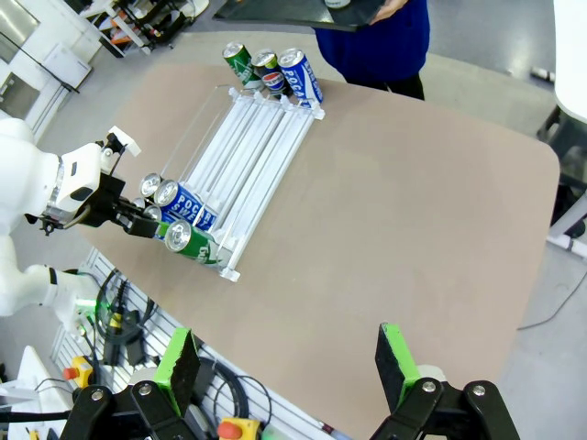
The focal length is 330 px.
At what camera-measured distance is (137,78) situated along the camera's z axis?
260.7 cm

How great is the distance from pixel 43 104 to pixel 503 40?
4.484 metres

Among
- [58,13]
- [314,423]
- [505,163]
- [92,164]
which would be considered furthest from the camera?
[58,13]

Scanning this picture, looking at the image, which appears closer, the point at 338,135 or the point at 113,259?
the point at 338,135

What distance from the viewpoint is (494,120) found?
141.4 centimetres

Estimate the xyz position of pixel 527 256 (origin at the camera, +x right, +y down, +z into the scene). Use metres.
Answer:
(0.371, 0.044, 0.441)

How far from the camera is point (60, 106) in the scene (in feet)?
10.379

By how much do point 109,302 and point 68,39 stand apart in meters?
3.732

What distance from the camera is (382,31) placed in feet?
2.280

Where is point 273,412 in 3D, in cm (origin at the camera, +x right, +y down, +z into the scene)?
(-4.4, 39.4, 64.0)

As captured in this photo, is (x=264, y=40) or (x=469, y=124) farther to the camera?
(x=264, y=40)

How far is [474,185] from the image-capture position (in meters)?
0.506

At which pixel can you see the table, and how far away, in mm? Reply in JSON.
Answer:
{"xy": [413, 211], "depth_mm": 531}

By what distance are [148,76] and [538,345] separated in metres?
1.829

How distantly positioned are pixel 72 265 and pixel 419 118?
2487mm

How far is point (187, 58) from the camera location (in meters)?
2.415

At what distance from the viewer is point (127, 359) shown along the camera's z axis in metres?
0.793

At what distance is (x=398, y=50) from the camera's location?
753 mm
